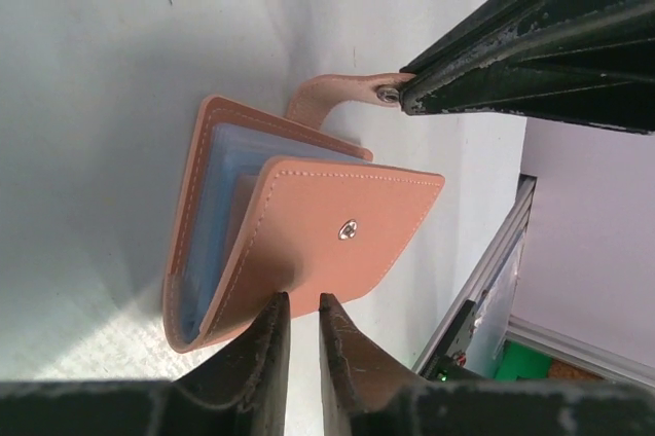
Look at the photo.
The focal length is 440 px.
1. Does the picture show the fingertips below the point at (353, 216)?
Yes.
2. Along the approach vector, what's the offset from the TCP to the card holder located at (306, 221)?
Close to 1.1 centimetres.
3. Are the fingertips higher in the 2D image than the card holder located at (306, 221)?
No.
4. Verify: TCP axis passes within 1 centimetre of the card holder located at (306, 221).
No.
